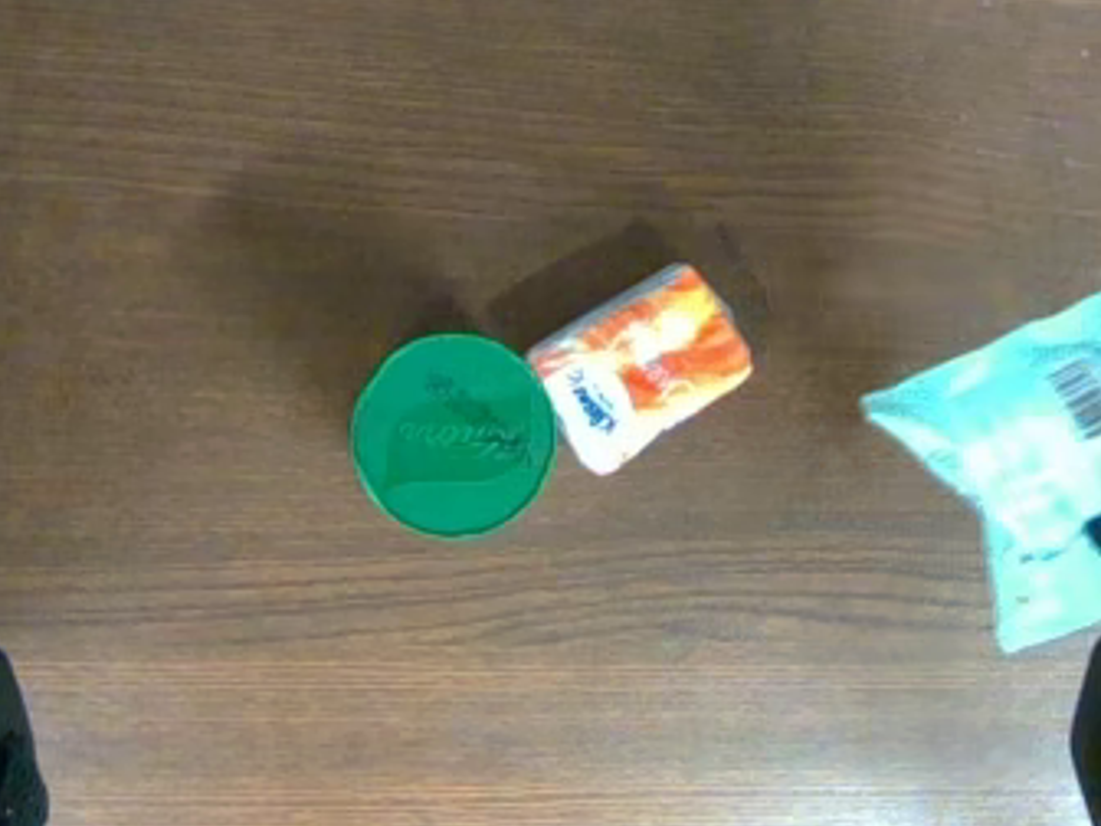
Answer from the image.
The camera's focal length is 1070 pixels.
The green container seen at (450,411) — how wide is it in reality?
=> 6.3 centimetres.
